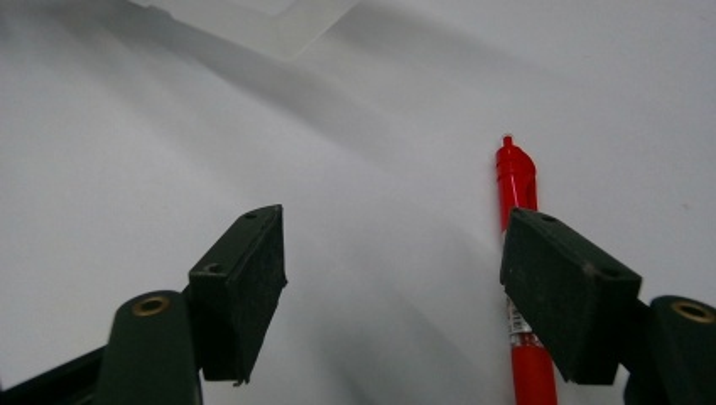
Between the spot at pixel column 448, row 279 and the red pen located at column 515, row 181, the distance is 5.1 centimetres.
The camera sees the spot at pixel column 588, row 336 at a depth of 6.6 centimetres.
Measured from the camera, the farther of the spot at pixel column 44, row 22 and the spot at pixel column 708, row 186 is the spot at pixel column 44, row 22.
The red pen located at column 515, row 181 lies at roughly 15.1 centimetres from the camera.
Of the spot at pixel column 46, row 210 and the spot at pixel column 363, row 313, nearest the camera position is the spot at pixel column 363, row 313.
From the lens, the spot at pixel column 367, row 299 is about 13.2 centimetres away.
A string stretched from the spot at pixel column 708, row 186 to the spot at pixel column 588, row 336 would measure 14.8 centimetres.
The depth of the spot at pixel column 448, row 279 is 13.6 centimetres.
